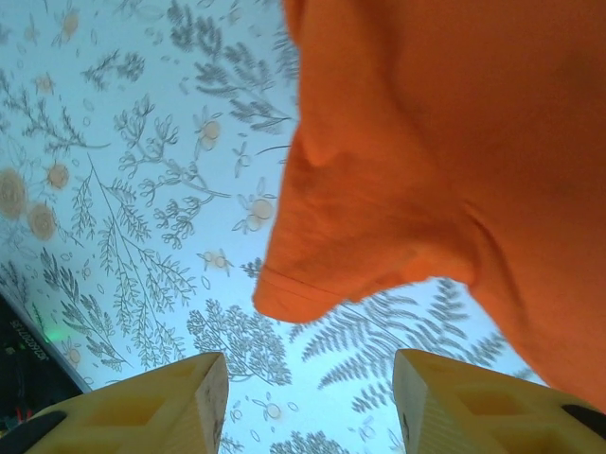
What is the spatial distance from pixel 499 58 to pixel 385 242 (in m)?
0.097

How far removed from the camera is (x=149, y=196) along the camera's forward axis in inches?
9.52

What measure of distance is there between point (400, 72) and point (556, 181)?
86mm

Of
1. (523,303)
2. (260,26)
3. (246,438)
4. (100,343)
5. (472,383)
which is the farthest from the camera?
(100,343)

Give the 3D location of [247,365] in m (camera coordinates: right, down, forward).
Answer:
(-0.036, 0.085, 0.226)

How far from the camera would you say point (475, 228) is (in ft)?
0.562

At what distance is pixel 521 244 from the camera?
0.541ft

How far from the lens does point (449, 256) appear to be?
17.5cm

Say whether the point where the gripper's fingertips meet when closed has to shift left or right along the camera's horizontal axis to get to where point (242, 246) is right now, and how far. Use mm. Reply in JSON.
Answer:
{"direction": "left", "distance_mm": 39}

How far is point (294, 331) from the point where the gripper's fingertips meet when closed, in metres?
0.123

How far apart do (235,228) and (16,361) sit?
0.209 metres

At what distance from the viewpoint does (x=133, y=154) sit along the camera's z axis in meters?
0.244

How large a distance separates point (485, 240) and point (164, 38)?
22.0 cm

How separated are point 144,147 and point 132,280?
0.091m

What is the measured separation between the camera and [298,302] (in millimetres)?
181

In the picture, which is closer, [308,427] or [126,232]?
[308,427]

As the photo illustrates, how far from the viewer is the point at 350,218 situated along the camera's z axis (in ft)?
0.612

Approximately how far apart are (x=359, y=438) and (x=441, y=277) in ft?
0.336

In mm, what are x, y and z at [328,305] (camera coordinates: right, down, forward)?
(11, 38, 179)

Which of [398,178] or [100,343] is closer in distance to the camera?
[398,178]

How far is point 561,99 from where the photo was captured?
0.158m

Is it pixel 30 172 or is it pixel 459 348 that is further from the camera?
pixel 30 172

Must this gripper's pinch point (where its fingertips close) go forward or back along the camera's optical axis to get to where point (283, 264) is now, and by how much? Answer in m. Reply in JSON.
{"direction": "forward", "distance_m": 0.091}

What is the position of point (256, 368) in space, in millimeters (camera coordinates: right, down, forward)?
(-30, 86, 224)

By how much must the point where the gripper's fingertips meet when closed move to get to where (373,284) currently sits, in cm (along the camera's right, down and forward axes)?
(3.3, -0.7, 9.3)

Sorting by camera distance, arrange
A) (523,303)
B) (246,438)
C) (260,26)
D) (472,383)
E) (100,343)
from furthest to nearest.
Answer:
(100,343) → (246,438) → (260,26) → (523,303) → (472,383)

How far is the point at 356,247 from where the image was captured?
0.587 feet
